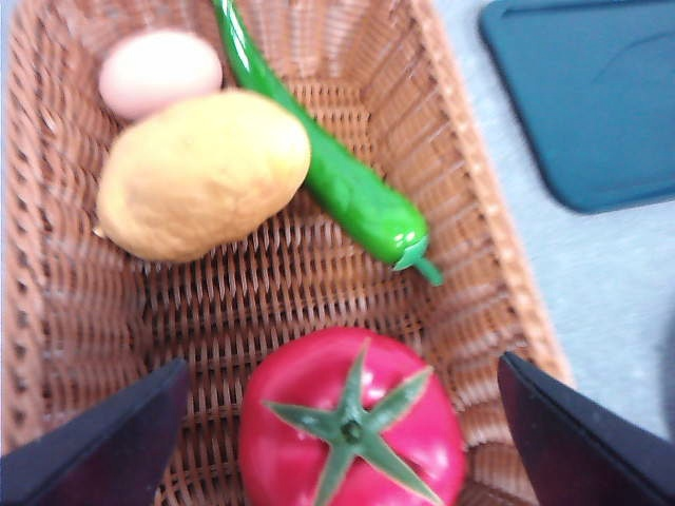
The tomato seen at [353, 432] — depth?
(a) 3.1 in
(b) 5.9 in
(b)
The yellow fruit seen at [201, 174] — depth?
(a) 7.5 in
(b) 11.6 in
(a)
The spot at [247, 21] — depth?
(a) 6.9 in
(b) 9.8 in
(b)
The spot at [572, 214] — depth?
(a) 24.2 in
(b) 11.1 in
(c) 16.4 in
(b)
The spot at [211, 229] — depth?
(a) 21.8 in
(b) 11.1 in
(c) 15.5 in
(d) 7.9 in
(d)
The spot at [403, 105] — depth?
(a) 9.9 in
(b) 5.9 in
(a)
